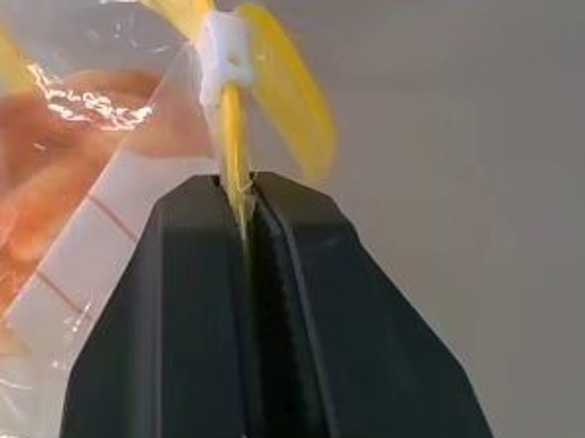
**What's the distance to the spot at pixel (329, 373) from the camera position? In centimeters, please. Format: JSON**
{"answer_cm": 6.5}

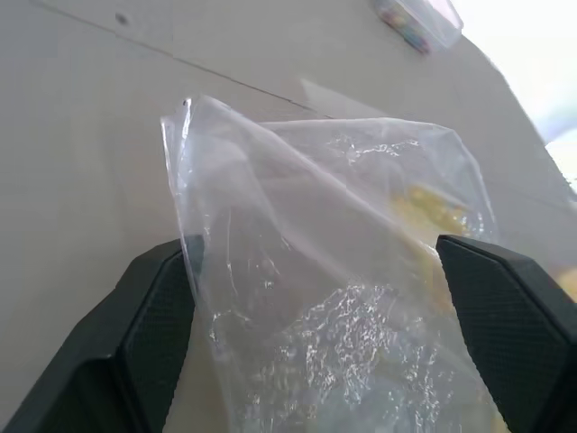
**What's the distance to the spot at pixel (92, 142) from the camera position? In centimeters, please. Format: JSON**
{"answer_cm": 11.5}

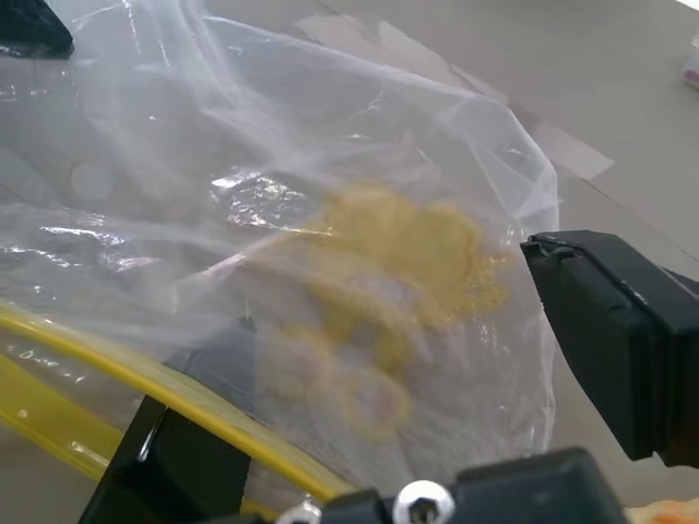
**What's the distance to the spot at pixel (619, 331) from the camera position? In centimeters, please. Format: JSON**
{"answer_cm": 6.2}

